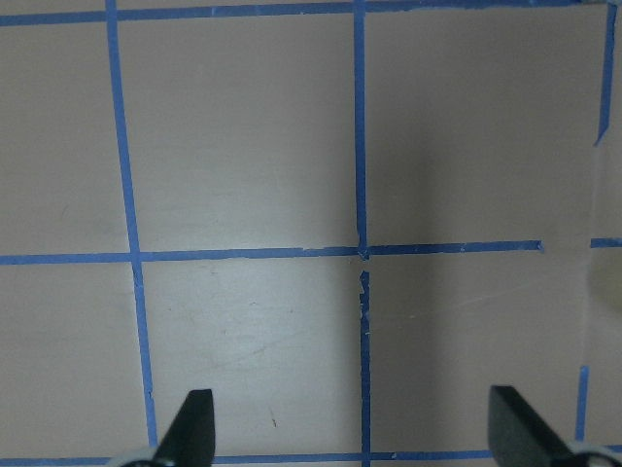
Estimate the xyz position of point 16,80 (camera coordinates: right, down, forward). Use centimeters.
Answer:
(-29.5, -15.3, 44.4)

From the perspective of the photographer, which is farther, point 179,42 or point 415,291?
point 415,291

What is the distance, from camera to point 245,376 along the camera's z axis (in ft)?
1.63

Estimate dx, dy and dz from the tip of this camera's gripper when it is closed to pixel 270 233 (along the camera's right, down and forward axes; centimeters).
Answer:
(-5.7, -6.0, 30.9)

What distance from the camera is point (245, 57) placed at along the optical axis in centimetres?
44.0

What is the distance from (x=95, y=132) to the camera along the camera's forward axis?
453 millimetres

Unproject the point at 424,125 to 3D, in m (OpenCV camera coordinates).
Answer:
(0.110, -0.110, 0.450)

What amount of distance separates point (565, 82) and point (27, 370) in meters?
0.64

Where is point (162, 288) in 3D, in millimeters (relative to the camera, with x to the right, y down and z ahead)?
(-161, 57, 480)

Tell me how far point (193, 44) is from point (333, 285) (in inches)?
10.98

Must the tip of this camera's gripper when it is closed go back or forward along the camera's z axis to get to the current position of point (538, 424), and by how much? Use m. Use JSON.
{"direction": "back", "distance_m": 0.042}

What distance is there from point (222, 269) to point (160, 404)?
17.1 centimetres

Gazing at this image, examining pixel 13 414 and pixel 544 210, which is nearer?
pixel 544 210

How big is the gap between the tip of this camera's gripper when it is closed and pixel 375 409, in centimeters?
37.3

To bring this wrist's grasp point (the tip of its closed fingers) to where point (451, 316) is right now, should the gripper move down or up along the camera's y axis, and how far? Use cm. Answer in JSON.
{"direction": "down", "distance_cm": 3.0}

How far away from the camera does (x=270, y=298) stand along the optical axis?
48.2 centimetres

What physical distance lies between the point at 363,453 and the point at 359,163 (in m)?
0.33

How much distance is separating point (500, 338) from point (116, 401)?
42.9 cm

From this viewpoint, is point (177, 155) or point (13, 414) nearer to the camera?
point (177, 155)

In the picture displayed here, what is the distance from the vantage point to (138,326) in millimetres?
488

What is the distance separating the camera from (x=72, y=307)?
0.48m

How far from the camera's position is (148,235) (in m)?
0.47

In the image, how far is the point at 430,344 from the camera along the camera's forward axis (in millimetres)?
489

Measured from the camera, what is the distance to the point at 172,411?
50.5cm

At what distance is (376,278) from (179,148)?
9.59 inches
